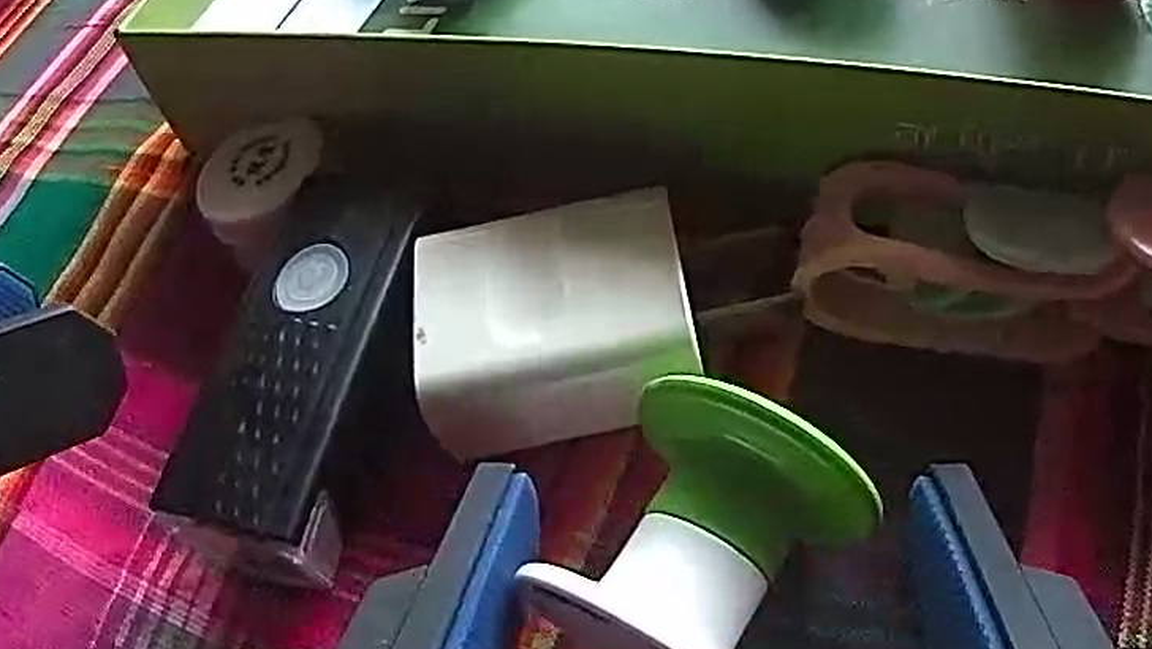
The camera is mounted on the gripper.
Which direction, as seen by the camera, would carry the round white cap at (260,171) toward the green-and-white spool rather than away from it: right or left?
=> right
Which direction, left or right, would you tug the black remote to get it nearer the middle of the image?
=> right
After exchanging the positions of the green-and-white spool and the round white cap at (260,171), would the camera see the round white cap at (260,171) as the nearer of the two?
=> yes
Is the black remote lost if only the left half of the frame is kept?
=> no
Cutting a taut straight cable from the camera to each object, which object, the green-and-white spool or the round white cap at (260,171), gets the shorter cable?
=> the green-and-white spool
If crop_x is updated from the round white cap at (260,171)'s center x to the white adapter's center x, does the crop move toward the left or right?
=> right
